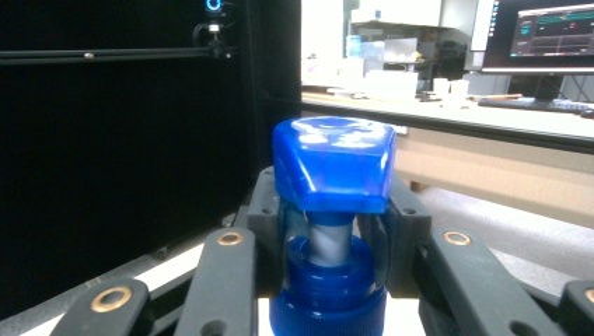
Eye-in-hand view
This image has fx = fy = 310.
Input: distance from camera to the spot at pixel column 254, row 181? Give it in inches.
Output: The spot at pixel column 254, row 181 sits about 67.0in away.
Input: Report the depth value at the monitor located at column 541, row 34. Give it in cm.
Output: Looks like 141.5cm.
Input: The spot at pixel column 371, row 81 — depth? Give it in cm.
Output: Approximately 174.5cm.
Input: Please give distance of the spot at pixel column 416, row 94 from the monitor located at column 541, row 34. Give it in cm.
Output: About 60.4cm apart.
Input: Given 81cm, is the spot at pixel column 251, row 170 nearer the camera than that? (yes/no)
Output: No
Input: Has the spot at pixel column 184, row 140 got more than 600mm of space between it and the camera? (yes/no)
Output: Yes
